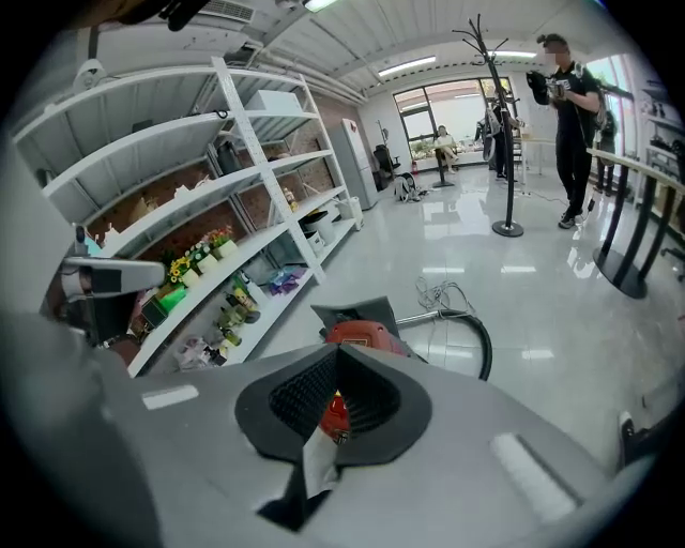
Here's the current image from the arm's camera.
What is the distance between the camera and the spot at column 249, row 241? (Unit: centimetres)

101.8 centimetres

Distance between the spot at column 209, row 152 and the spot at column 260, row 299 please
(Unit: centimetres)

128.9 centimetres

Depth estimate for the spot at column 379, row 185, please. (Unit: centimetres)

349.8 centimetres

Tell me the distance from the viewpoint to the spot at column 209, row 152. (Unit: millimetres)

921 millimetres

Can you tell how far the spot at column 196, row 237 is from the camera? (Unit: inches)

39.7 inches

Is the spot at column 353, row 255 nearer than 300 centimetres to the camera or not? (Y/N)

Y

